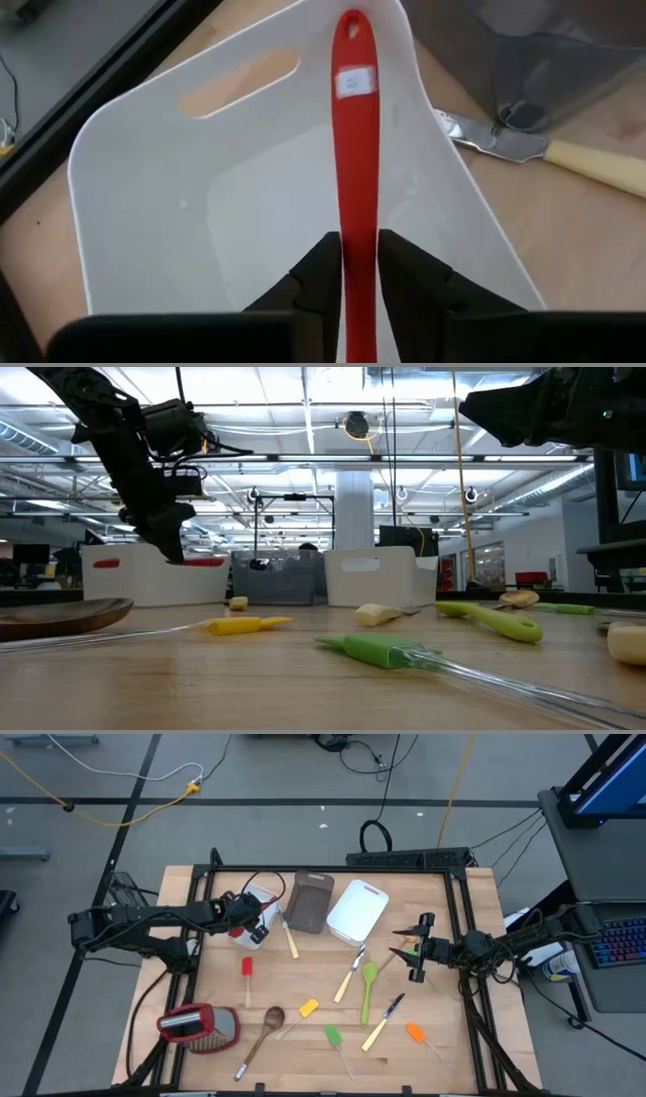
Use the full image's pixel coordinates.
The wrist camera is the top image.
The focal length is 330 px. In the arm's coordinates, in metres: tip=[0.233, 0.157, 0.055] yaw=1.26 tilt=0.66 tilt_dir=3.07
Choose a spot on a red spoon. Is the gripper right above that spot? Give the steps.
Red spoon: at (352, 151)
Where the gripper would land: (355, 241)
Gap right in the picture ≈ 0.002 m
Gap up in the picture ≈ 0.023 m
Picture right, in the arm's axes = (cos(yaw), sin(yaw)) = (cos(1.26), sin(1.26)) = (0.306, 0.952)
Picture up, in the arm's axes = (-sin(yaw), cos(yaw)) = (-0.952, 0.306)
Move = gap right × picture right + gap up × picture up = 0.002 × (0.306, 0.952) + 0.023 × (-0.952, 0.306) = (-0.021, 0.009) m
New position = tip + move = (0.233, 0.157) + (-0.021, 0.009) = (0.212, 0.166) m
Distance to move = √((-0.021)² + 0.009²) = 0.023 m
Lined up (within 0.02 m)? 0.023 ≥ 0.02, so no
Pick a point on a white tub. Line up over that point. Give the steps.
White tub: at (151, 192)
Where the gripper would land: (355, 241)
Gap right in the picture ≈ -0.114 m
Gap up in the picture ≈ 0.036 m
Picture right, in the arm's axes = (cos(yaw), sin(yaw)) = (cos(1.26), sin(1.26)) = (0.306, 0.952)
Picture up, in the arm's axes = (-sin(yaw), cos(yaw)) = (-0.952, 0.306)
Move = gap right × picture right + gap up × picture up = -0.114 × (0.306, 0.952) + 0.036 × (-0.952, 0.306) = (-0.069, -0.098) m
New position = tip + move = (0.233, 0.157) + (-0.069, -0.098) = (0.164, 0.059) m
Distance to move = √((-0.069)² + (-0.098)²) = 0.120 m
Lined up already (within 0.02 m)? 0.120 ≥ 0.02, so no
